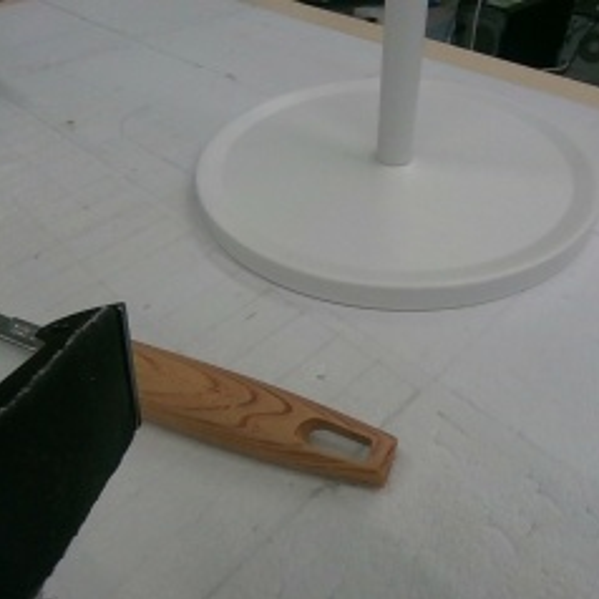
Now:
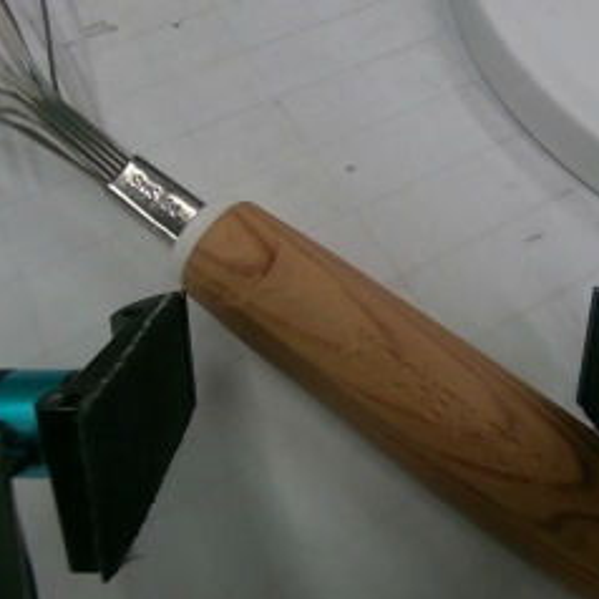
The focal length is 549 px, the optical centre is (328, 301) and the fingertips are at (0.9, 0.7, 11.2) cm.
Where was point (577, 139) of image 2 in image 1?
[265, 263]
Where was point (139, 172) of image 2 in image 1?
[18, 331]
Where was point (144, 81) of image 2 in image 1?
[18, 288]
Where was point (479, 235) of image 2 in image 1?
[221, 320]
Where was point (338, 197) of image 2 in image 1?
[140, 321]
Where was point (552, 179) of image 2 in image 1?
[259, 287]
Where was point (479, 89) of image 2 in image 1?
[218, 252]
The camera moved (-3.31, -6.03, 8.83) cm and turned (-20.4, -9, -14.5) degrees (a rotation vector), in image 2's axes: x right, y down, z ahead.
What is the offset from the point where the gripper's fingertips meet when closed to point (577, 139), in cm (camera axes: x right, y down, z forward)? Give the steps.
In image 1: (265, 263)
Lens distortion: small
Without the rotation = (265, 263) rotated by (20.4, 9, 14.5) degrees = (389, 50)
Shift in x = 389 - 577 = -188 px
Pixels from centre = 389 - 328 = 61 px
Depth = (focal length * move right - pixels from centre * move ahead) / shift = (549 * (-3.31) - 61 * 8.83) / (-188) = (-1817.19 - 538.63) / (-188) = -2355.82 / (-188) = 12.5 cm
Right of the camera = (x - centre x) * depth / focal length = (577 - 328) * 12.5 / 549 = 5.7 cm
Down from the camera = (y - centre y) * depth / focal length = (139 - 301) * 12.5 / 549 = -3.7 cm
From the fingertips = (right, down, depth) - fingertips = (5.7, -3.7, 12.5) - (0.9, 0.7, 11.2) = (4.8, -4.4, 1.3) cm
Would the fingertips close on that exact spot? no
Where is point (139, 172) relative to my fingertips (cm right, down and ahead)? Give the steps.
In image 1: (18, 331)
Lens distortion: small
Without the rotation = (18, 331) rotated by (20.4, 9, 14.5) degrees = (134, 68)
Shift in y = 68 - 172 = -104 px
Pixels from centre = 68 - 301 = -233 px
Depth = (focal length * move down - pixels from centre * move ahead) / shift = (549 * (-6.03) - (-233) * 8.83) / (-104) = (-3310.47 - (-2057.39)) / (-104) = -1253.08 / (-104) = 12.0 cm
Right of the camera = (x - centre x) * depth / focal length = (139 - 328) * 12.0 / 549 = -4.1 cm
Down from the camera = (y - centre y) * depth / focal length = (172 - 301) * 12.0 / 549 = -2.8 cm
From the fingertips = (right, down, depth) - fingertips = (-4.1, -2.8, 12.0) - (0.9, 0.7, 11.2) = (-5.0, -3.5, 0.8) cm
Would the fingertips close on that exact spot? no
